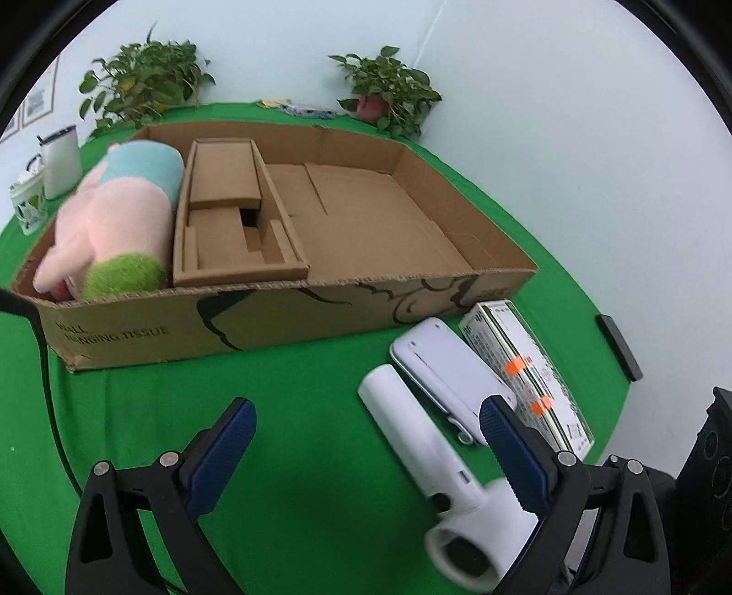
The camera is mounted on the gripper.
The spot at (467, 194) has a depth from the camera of 65.7cm.
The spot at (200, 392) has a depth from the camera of 15.3cm.
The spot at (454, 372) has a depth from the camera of 20.1cm.
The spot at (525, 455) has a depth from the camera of 6.7cm.
